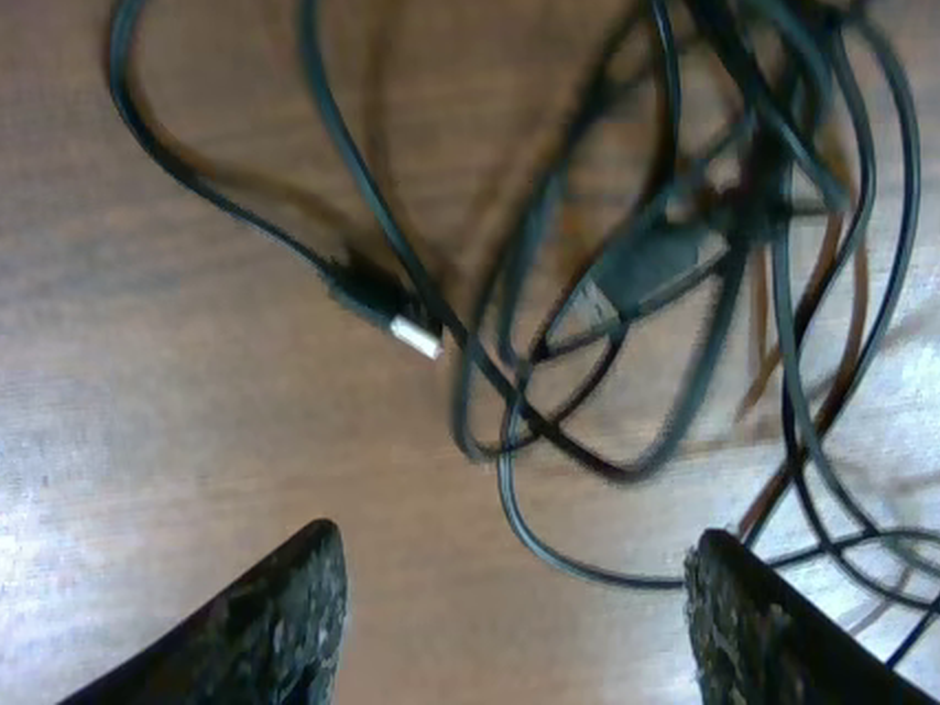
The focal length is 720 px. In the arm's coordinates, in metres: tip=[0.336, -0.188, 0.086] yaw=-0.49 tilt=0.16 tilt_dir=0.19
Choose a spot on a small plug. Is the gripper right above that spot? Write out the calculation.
Small plug: at (406, 327)
Spot straight below the gripper: (484, 311)
Gap right in the picture ≈ -0.019 m
Gap up in the picture ≈ 0.001 m
Picture right, in the arm's axes = (cos(yaw), sin(yaw)) = (cos(-0.49), sin(-0.49)) = (0.882, -0.471)
Picture up, in the arm's axes = (-sin(yaw), cos(yaw)) = (0.471, 0.882)
Move = gap right × picture right + gap up × picture up = -0.019 × (0.882, -0.471) + 0.001 × (0.471, 0.882) = (-0.016, 0.010) m
New position = tip + move = (0.336, -0.188) + (-0.016, 0.010) = (0.320, -0.178) m
Length of the move = √((-0.016)² + 0.010²) = 0.019 m
Lined up (within 0.02 m)? 0.019 < 0.02, so yes
